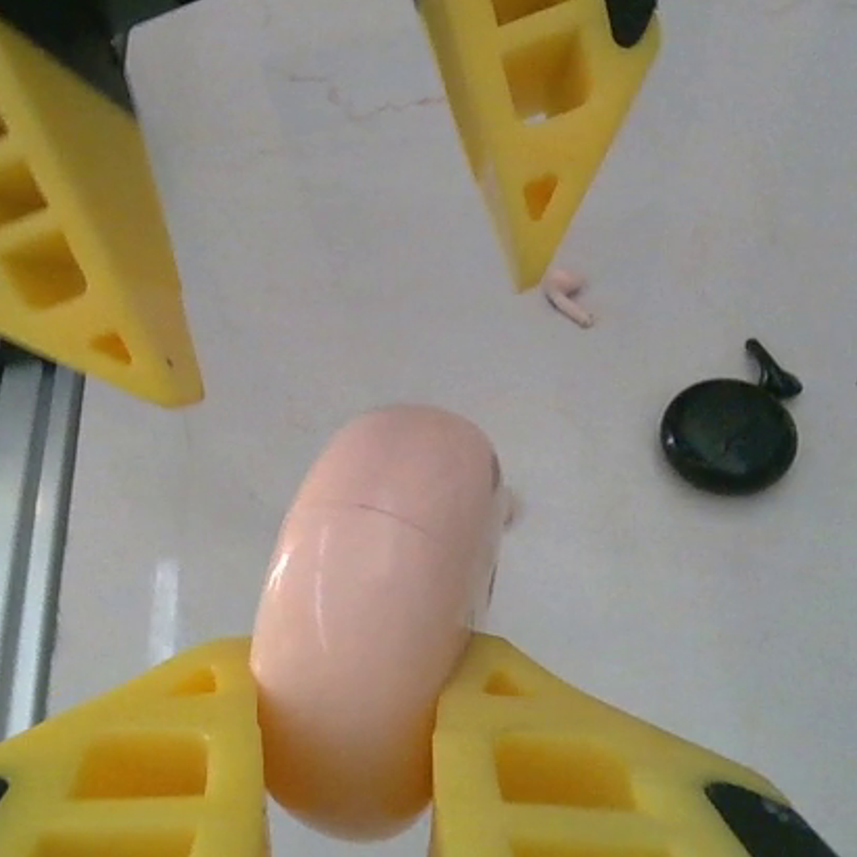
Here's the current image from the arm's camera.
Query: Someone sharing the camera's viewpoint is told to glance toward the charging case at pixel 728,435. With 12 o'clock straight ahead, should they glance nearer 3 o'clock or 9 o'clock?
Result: 3 o'clock
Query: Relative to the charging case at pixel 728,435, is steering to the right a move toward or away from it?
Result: toward
